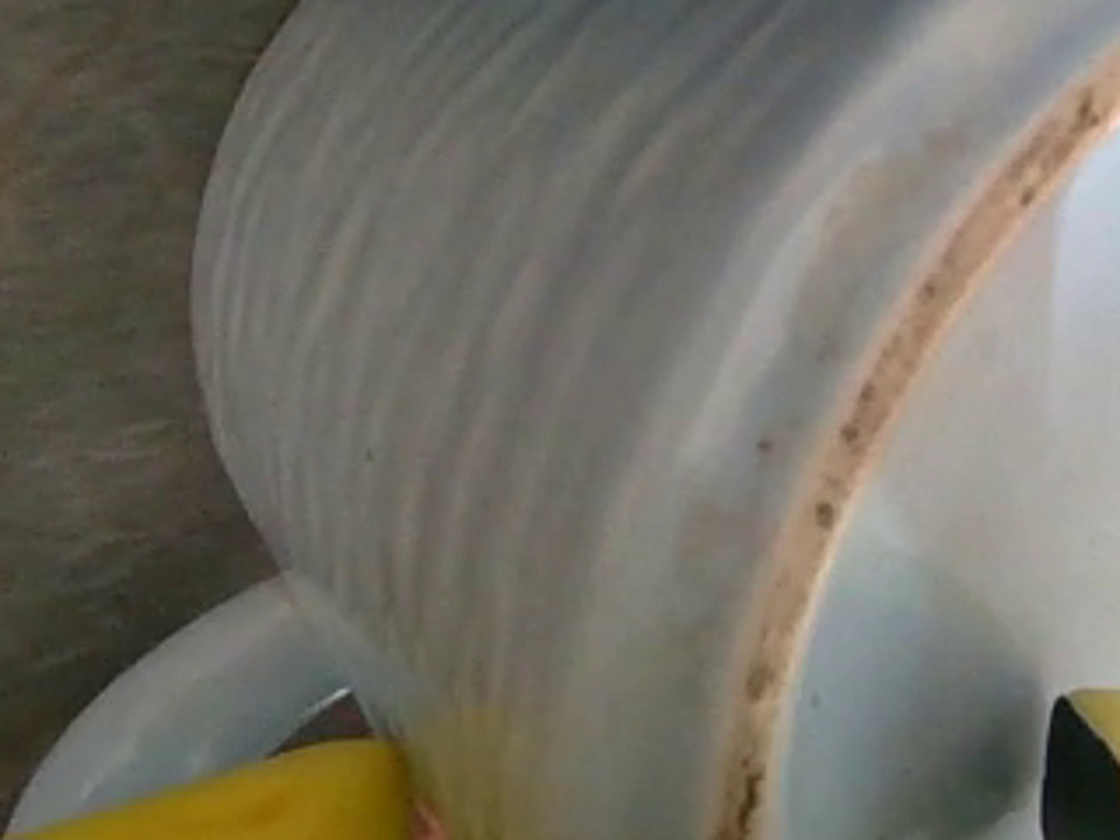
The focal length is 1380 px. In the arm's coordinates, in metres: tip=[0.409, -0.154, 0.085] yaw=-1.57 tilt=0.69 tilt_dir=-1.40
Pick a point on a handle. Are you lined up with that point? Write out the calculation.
Handle: at (183, 708)
Going straight down, the gripper lands at: (725, 764)
Offset right in the picture ~ -0.024 m
Offset up in the picture ~ -0.011 m (as if seen from straight overhead; perspective puts the point's pixel above the landing spot)
Picture right, in the arm's axes = (cos(yaw), sin(yaw)) = (cos(-1.57), sin(-1.57)) = (0.001, -1.000)
Picture up, in the arm's axes = (-sin(yaw), cos(yaw)) = (1.000, 0.001)
Move = offset right * picture right + offset up * picture up = -0.024 * (0.001, -1.000) + (-0.011) * (1.000, 0.001) = (-0.011, 0.024) m
New position = tip + move = (0.409, -0.154) + (-0.011, 0.024) = (0.398, -0.130) m
Length of the move = sqrt((-0.011)**2 + 0.024**2) = 0.026 m
Lined up (within 0.02 m)? 0.026 >= 0.02, so no
